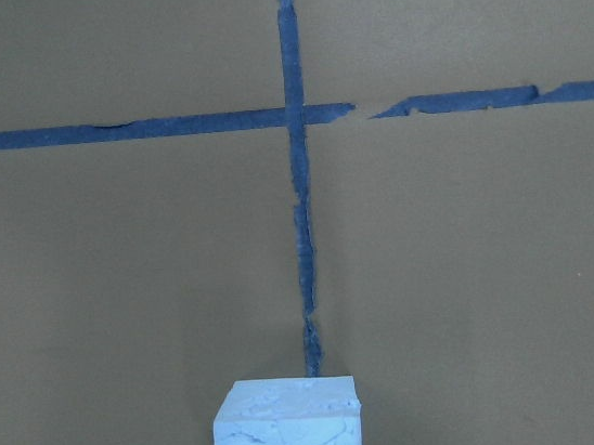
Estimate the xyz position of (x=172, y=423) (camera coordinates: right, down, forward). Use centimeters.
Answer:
(-6.6, 10.8, 26.8)

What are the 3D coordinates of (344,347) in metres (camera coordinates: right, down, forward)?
(0.025, 0.066, 0.266)

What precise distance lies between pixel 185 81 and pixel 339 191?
102 millimetres

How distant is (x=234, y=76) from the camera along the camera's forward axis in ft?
0.880

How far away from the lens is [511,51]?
26.5 centimetres

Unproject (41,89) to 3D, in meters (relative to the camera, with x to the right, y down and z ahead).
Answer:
(-0.140, -0.073, 0.270)

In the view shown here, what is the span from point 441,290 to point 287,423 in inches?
4.35

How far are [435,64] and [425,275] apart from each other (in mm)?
112

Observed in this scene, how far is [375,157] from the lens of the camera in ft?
0.873

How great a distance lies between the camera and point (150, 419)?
26.8 cm

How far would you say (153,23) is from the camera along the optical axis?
26.9 cm

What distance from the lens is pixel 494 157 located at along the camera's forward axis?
0.265m

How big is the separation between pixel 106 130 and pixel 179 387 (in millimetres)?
144

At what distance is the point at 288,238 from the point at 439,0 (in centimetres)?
15.0

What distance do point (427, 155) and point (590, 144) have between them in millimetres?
84

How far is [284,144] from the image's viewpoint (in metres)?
0.267

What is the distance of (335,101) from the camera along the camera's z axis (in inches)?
10.51

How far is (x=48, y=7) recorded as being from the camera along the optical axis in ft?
0.888
